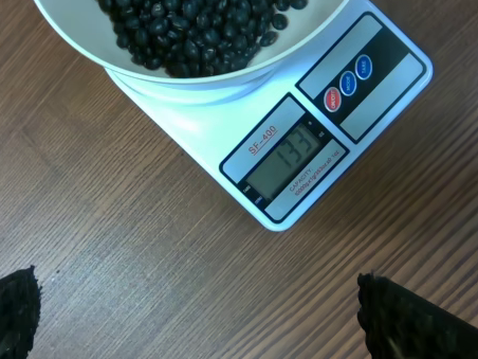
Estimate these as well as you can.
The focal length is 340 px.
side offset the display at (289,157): right: 5.3 cm
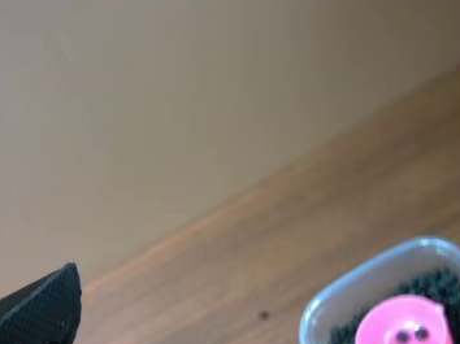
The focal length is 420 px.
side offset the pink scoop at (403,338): right: 9.9 cm
